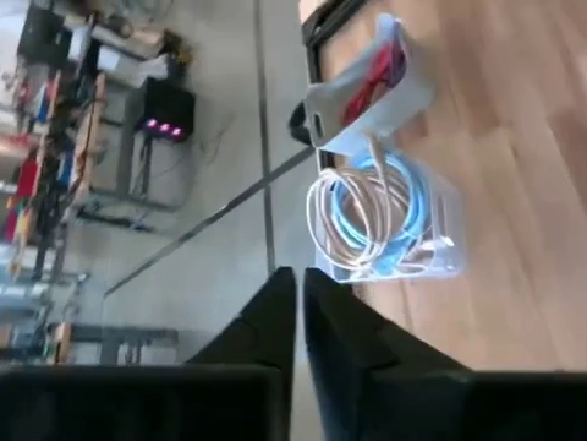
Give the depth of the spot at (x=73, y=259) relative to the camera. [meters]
4.50 meters
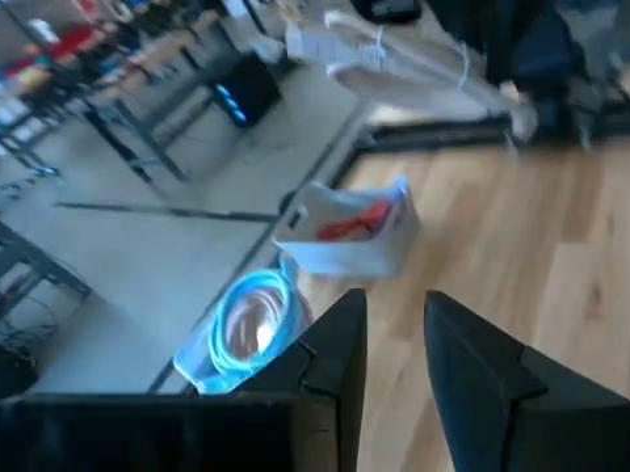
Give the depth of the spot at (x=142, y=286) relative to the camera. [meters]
2.80 meters
